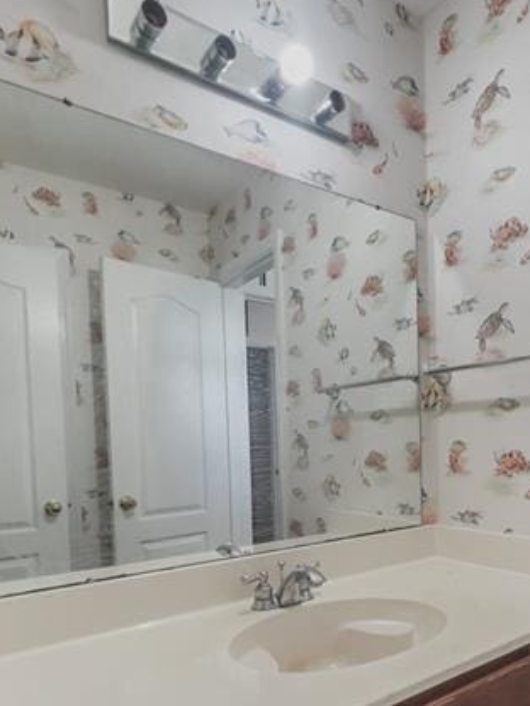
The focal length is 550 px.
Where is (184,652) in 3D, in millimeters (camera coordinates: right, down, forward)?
(-145, 538, 921)

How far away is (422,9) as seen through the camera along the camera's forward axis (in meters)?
1.74

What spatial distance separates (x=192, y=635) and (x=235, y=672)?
213 mm

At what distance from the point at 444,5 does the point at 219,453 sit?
4.63 ft

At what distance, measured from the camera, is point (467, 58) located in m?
1.63

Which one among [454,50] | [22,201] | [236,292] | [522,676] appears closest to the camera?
[522,676]

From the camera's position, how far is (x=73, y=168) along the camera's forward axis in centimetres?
122

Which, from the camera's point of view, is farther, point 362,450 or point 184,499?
point 362,450

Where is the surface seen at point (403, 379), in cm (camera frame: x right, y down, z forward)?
(42, 9, 161)

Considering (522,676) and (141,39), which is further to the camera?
(141,39)

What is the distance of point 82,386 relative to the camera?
1.15 meters

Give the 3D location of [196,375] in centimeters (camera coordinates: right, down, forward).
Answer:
(-15, 7, 128)

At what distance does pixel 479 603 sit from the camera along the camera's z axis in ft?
3.55

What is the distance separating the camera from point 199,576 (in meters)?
1.14

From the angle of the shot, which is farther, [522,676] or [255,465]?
[255,465]

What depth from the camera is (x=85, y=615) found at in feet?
3.35

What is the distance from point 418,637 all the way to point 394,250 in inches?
42.4

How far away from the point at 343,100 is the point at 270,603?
126 centimetres

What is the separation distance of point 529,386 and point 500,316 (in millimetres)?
209

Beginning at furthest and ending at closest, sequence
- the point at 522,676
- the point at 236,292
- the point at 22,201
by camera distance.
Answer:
the point at 236,292 → the point at 22,201 → the point at 522,676

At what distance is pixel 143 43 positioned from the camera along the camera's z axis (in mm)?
1277

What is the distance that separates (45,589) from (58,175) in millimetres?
787

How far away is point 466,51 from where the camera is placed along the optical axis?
5.36 ft
